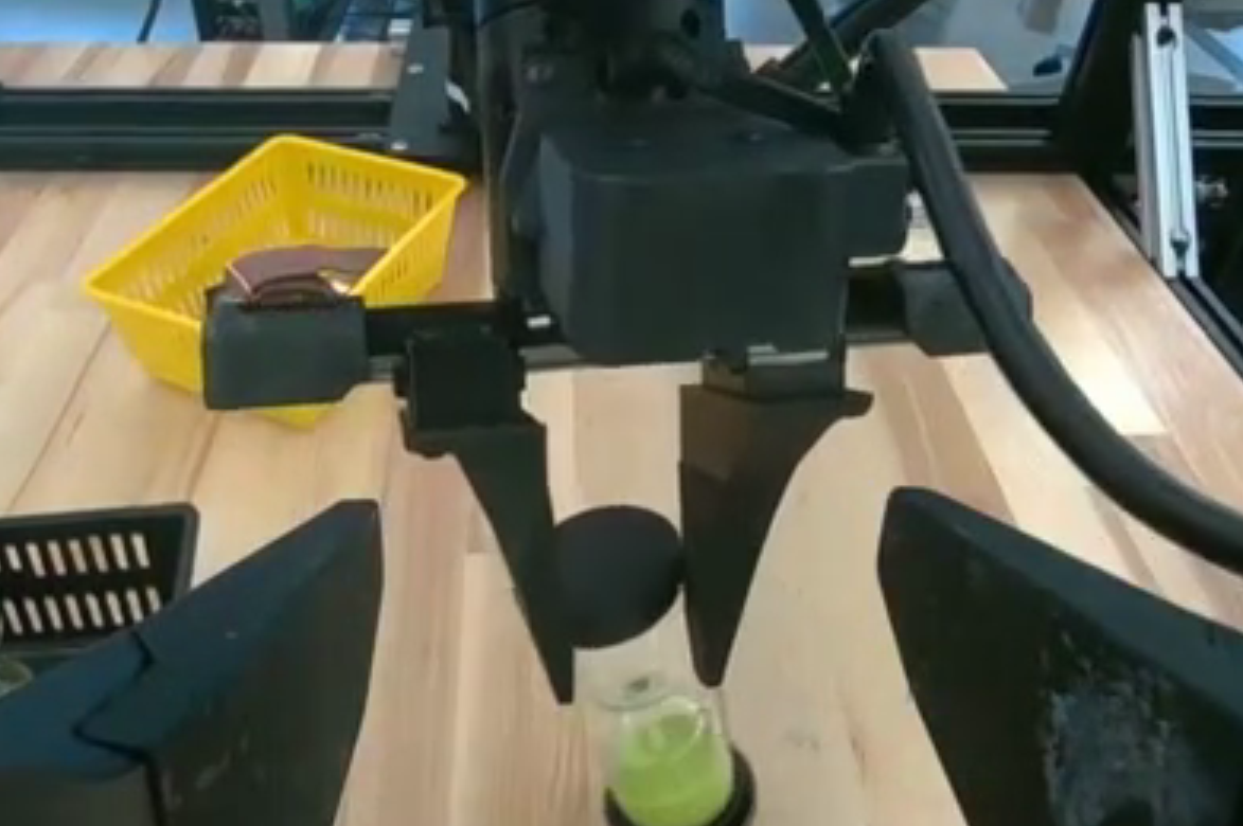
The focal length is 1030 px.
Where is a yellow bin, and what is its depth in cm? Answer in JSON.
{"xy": [313, 192], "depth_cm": 54.4}
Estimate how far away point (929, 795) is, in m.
0.326
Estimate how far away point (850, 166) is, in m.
0.164
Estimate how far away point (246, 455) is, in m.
0.439
